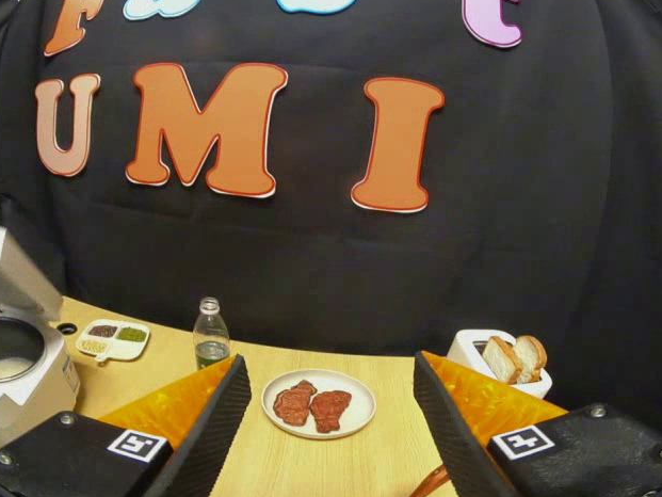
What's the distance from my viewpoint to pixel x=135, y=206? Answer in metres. 0.673 metres.
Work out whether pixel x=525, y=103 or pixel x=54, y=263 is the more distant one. Pixel x=54, y=263.
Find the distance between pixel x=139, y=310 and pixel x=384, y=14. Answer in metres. 0.970 metres.
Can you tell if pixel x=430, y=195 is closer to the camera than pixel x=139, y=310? Yes.
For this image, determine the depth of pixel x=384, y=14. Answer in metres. 0.533 metres.
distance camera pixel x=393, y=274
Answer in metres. 0.704 metres.
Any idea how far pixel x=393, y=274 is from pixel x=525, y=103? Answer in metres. 0.509 metres.
